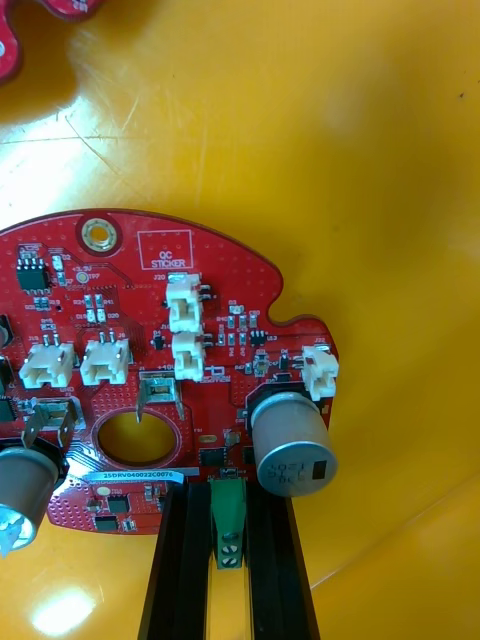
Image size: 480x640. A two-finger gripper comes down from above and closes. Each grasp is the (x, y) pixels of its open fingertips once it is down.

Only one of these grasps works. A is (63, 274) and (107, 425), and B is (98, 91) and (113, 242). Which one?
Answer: A

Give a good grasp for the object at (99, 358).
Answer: [[65, 297], [94, 411]]

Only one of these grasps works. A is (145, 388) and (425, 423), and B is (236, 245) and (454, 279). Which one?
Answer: A

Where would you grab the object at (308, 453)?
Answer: [[197, 402], [377, 423]]

